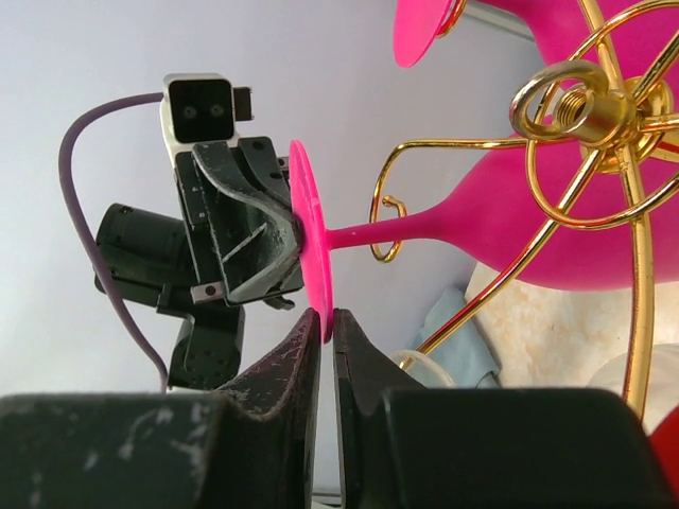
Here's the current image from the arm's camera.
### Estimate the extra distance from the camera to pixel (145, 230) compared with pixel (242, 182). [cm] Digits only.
7.7

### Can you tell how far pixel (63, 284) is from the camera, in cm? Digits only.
68.4

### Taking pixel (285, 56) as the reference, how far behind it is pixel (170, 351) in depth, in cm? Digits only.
14.1

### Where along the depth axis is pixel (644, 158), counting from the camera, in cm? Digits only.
10.3

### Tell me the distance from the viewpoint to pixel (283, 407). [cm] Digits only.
6.2

